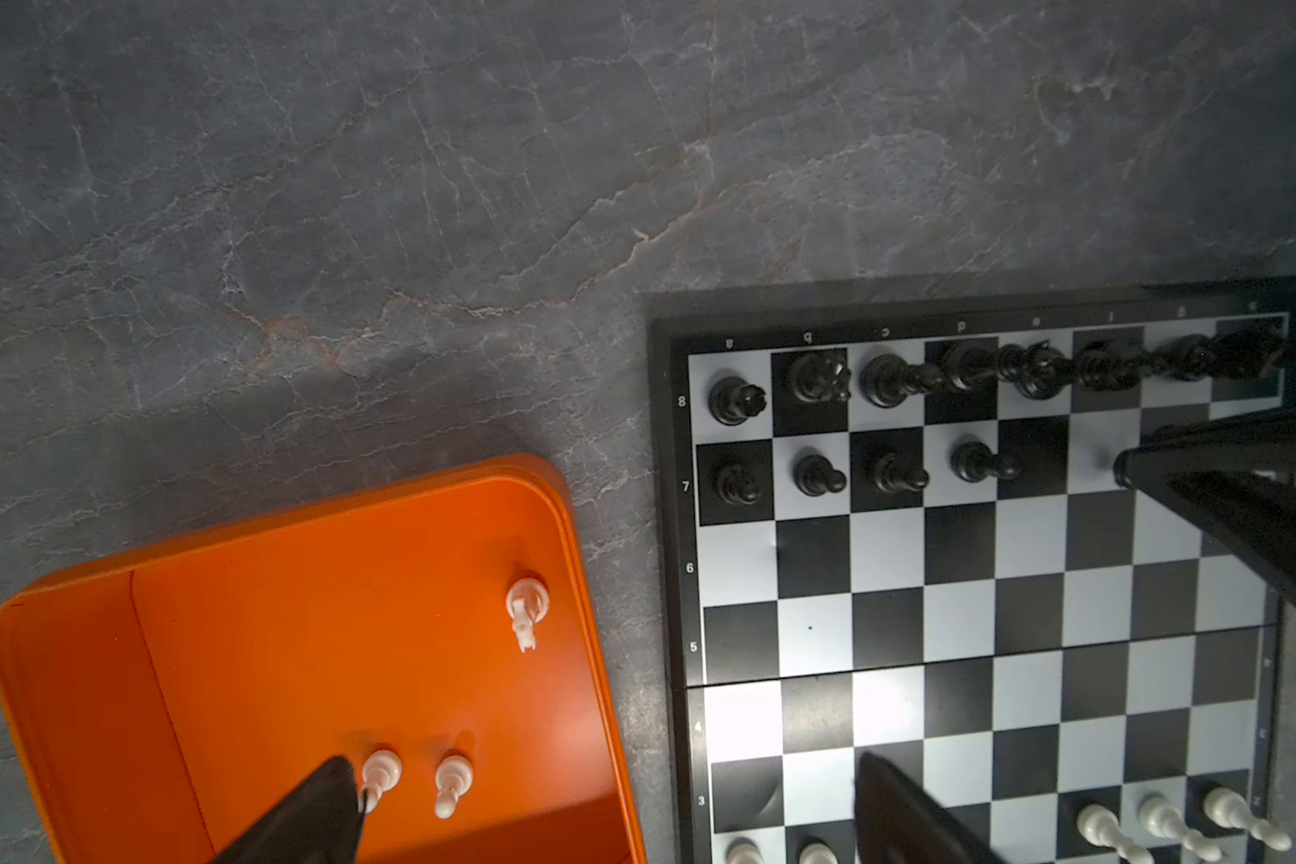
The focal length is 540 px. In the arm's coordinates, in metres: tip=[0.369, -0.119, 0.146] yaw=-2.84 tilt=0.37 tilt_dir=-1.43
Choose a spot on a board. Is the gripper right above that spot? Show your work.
Board: at (1022, 634)
Where the gripper would land: (586, 613)
Error right in the image ≈ 0.191 m
Error up in the image ≈ -0.027 m
Image right, in the arm's axes = (cos(yaw), sin(yaw)) = (cos(-2.84), sin(-2.84)) = (-0.955, -0.297)
Image up, in the arm's axes = (-sin(yaw), cos(yaw)) = (0.297, -0.955)
Move = error right × image right + error up × image up = 0.191 × (-0.955, -0.297) + (-0.027) × (0.297, -0.955) = (-0.190, -0.031) m
Target = tip + move = (0.369, -0.119) + (-0.190, -0.031) = (0.179, -0.150) m
Length of the move = √((-0.190)² + (-0.031)²) = 0.193 m
Lined up (within 0.02 m)? 0.193 ≥ 0.02, so no
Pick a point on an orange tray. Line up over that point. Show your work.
Orange tray: at (242, 651)
Where the gripper would land: (586, 613)
Error right in the image ≈ -0.143 m
Error up in the image ≈ -0.031 m
Image right, in the arm's axes = (cos(yaw), sin(yaw)) = (cos(-2.84), sin(-2.84)) = (-0.955, -0.297)
Image up, in the arm's axes = (-sin(yaw), cos(yaw)) = (0.297, -0.955)
Move = error right × image right + error up × image up = -0.143 × (-0.955, -0.297) + (-0.031) × (0.297, -0.955) = (0.127, 0.072) m
Target = tip + move = (0.369, -0.119) + (0.127, 0.072) = (0.496, -0.047) m
Length of the move = √(0.127² + 0.072²) = 0.146 m
Lined up before the move (within 0.02 m)? 0.146 ≥ 0.02, so no
